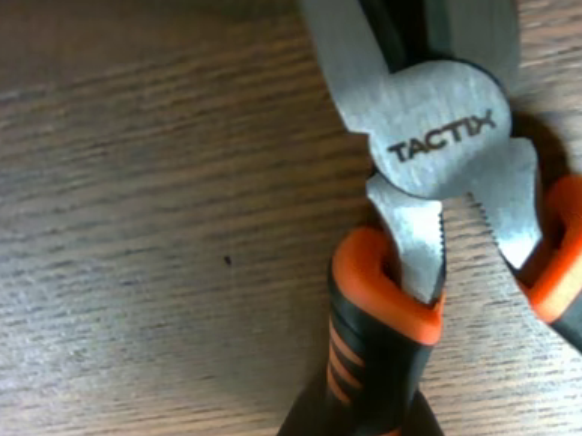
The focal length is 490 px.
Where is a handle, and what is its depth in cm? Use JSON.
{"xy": [384, 328], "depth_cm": 7.2}
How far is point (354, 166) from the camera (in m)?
0.072
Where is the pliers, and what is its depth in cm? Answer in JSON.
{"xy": [414, 27], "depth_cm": 6.0}
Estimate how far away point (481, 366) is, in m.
0.091
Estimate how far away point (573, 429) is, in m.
0.100
